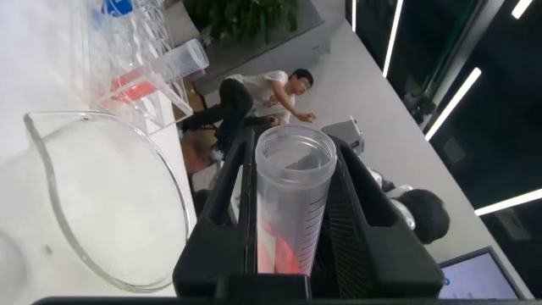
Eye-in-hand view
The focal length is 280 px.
1. Less than 6.2 feet from the camera: is that where the spot at pixel [289, 108] is? Return a boolean.
False
2. Less than 1.3 feet from the camera: is that where the spot at pixel [126, 91] is? Return a boolean.
True
3. Less than 31 feet from the camera: is that where the spot at pixel [400, 24] is? Return a boolean.
True
4. Less than 30 feet from the camera: is that where the spot at pixel [498, 187] is? Return a boolean.
True
5. Less than 20 feet from the camera: is that where the spot at pixel [508, 116] is? Return a boolean.
True
